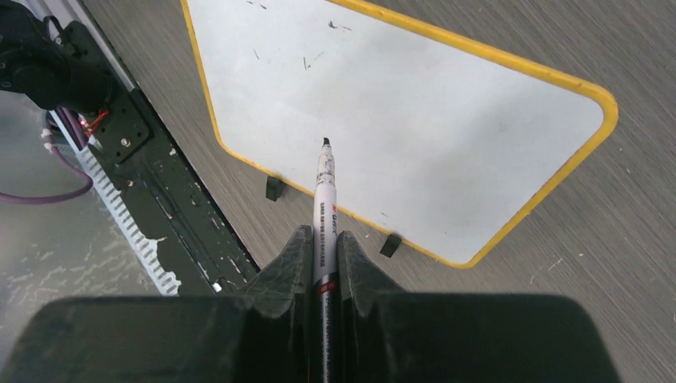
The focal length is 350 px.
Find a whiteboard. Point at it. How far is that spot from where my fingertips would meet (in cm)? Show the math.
Where the fingertips would meet: at (326, 237), depth ≈ 14.9 cm
Whiteboard: at (453, 132), depth ≈ 23.0 cm
Ahead = object depth − fingertip depth = 23.0 − 14.9 = 8.1 cm
Right of the fingertips ≈ 8.3 cm
Down from the fingertips ≈ -6.1 cm
Distance = √(ahead² + right² + down²) = √(8.1² + 8.3² + (-6.1)²) = 13.1 cm
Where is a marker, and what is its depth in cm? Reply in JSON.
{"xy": [324, 323], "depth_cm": 10.6}
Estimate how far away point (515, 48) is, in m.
0.348
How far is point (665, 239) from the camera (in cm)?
32.1
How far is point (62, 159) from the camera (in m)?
0.466
